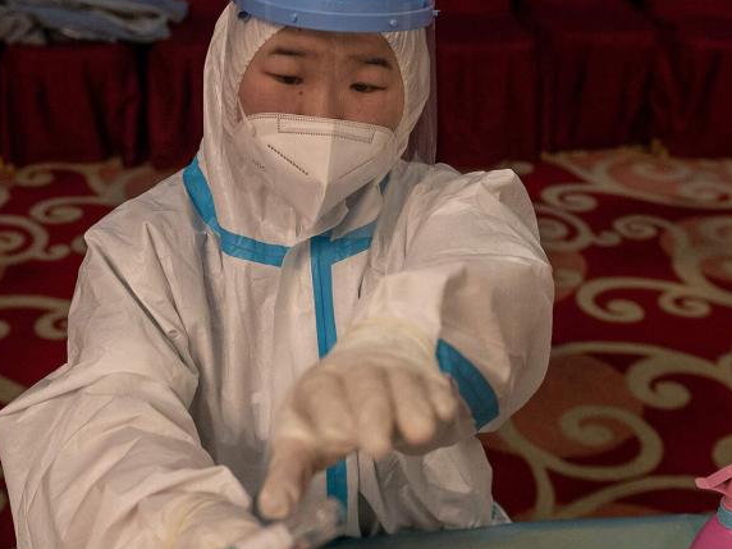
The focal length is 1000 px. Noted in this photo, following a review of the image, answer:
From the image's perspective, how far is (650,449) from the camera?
253 cm

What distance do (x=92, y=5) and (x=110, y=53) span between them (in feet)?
0.85

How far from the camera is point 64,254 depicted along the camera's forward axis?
3.46m

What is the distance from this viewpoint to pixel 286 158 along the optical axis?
1.15 metres

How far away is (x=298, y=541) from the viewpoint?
0.71 metres

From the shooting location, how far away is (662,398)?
8.95 feet

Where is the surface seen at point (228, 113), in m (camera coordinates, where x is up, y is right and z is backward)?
(0.20, -0.17, -1.22)

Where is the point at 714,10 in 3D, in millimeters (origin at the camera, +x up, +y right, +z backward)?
(1169, 1547, -4487)

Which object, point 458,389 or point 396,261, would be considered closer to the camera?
point 458,389

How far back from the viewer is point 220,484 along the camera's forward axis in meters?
0.89

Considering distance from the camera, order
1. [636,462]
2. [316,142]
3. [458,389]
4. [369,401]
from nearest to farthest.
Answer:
[369,401]
[458,389]
[316,142]
[636,462]

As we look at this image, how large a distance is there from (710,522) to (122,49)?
344 cm

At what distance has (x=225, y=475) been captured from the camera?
893 mm

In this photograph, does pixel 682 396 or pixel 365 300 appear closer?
pixel 365 300

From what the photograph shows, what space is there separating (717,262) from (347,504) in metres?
2.57

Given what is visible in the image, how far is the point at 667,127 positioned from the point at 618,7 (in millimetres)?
586

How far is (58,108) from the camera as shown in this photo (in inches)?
160

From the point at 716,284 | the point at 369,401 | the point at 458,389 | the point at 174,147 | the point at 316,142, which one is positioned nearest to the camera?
the point at 369,401

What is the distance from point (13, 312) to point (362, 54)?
2.26 m

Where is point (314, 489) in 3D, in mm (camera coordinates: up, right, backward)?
(-256, -62, -1188)

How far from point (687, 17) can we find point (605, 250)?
59.2 inches

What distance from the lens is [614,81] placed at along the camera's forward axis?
4.21 m

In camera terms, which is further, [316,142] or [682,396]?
[682,396]
